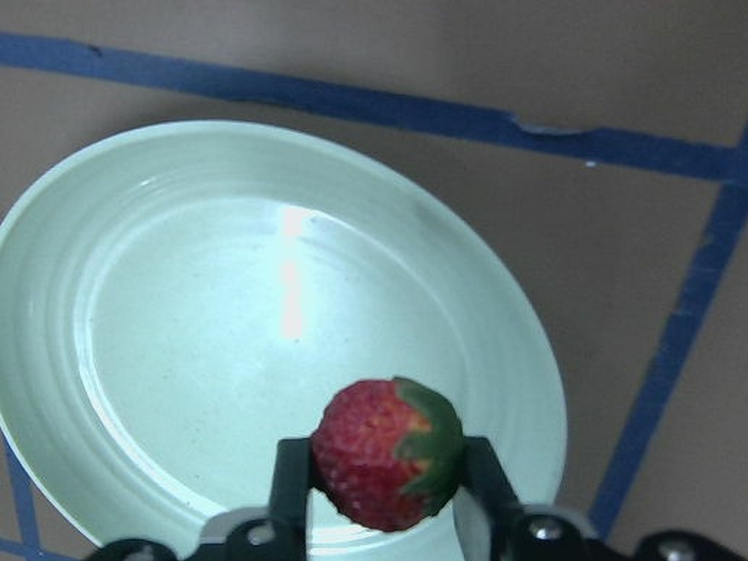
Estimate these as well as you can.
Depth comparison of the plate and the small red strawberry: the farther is the plate.
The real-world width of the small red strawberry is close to 31 mm.
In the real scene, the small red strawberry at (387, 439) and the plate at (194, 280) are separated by 114 mm, point to point.
